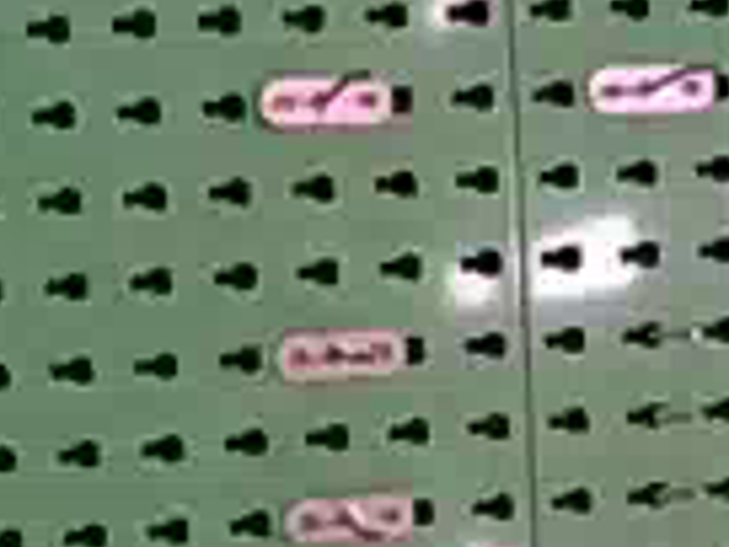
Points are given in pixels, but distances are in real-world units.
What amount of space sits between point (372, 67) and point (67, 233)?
243mm

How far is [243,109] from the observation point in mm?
855

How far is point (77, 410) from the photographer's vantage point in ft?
2.626

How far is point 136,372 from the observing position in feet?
2.727

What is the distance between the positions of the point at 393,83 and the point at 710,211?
248 millimetres

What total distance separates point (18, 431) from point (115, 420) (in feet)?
0.222

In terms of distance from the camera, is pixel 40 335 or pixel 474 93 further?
pixel 474 93

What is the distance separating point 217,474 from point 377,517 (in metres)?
0.120

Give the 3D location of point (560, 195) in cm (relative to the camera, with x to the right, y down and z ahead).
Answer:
(13.9, -5.3, 84.9)

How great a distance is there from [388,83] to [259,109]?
3.63 inches

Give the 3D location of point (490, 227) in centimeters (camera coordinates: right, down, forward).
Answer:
(8.9, -3.0, 84.3)

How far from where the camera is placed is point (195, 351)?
2.666 feet

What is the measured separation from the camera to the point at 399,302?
2.733ft

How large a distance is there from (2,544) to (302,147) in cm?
35.5

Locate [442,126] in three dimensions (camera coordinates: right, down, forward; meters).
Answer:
(0.054, -0.101, 0.841)

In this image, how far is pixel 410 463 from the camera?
0.831m

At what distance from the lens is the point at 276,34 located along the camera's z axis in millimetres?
827

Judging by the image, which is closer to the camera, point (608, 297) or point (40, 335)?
point (40, 335)

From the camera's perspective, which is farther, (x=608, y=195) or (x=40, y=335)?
(x=608, y=195)

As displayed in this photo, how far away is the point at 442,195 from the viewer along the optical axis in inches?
33.06

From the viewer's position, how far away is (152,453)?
0.823m
